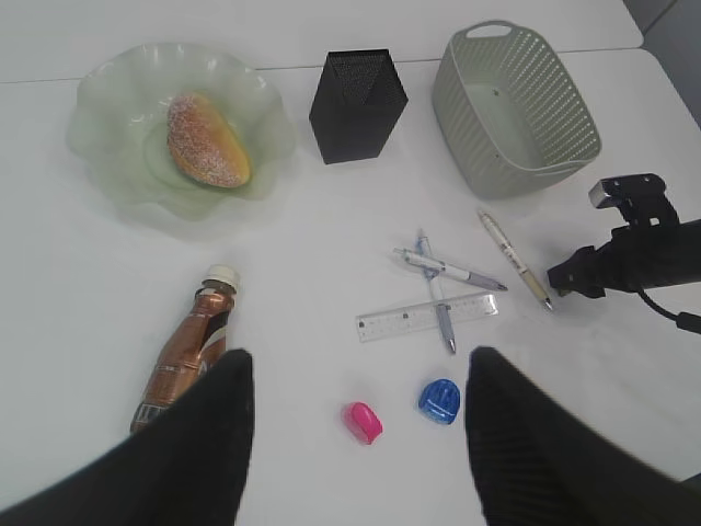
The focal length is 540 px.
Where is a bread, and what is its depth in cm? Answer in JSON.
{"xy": [205, 148], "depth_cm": 54.0}
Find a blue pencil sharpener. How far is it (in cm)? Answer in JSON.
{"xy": [439, 402], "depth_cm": 54.1}
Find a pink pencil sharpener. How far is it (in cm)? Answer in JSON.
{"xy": [362, 421], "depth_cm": 49.6}
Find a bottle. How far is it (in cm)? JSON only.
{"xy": [195, 345], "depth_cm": 46.5}
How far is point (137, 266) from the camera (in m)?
0.54
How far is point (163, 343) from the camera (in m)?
0.51
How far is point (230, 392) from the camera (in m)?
0.10
